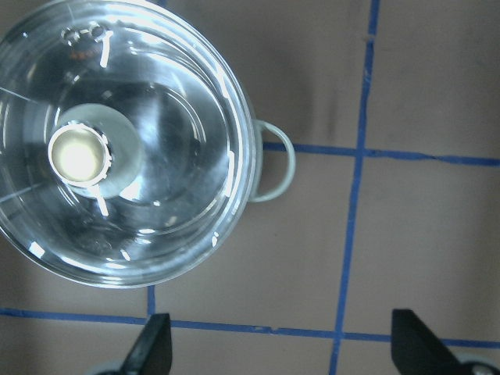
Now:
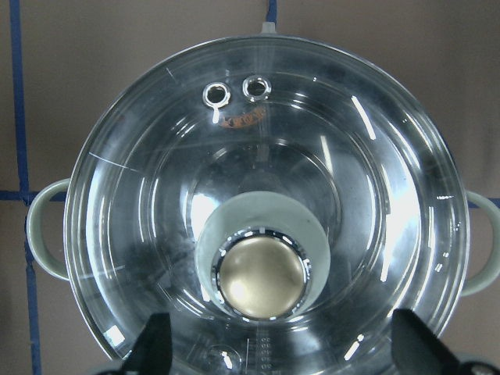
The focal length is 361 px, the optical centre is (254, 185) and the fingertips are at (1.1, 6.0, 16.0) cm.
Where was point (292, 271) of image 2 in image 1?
[96, 151]
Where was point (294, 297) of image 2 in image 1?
[96, 168]
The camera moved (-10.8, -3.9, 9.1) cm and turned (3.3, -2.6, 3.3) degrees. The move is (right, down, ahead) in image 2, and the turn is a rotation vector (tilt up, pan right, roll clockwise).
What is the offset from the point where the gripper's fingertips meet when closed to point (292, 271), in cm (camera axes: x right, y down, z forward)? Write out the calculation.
In image 1: (96, 151)
Lens distortion: small
Without the rotation = (96, 151) rotated by (-3.3, 2.6, -3.3) degrees = (115, 181)
Shift in x = 115 − 292 = -177 px
Pixels from centre = 115 − 254 = -139 px
Depth = (focal length × move right − pixels from centre × move ahead) ÷ shift = (361 × (-10.8) − (-139) × 9.1) ÷ (-177) = (-3898.8 − (-1264.9)) ÷ (-177) = -2633.9 ÷ (-177) = 14.9 cm
Right of the camera = (x − centre x) × depth ÷ focal length = (292 − 254) × 14.9 ÷ 361 = 1.6 cm
Down from the camera = (y − centre y) × depth ÷ focal length = (271 − 185) × 14.9 ÷ 361 = 3.5 cm
From the fingertips = (right, down, depth) − fingertips = (1.6, 3.5, 14.9) − (1.1, 6.0, 16.0) = (0.5, -2.5, -1.1) cm
Between the fingers? no
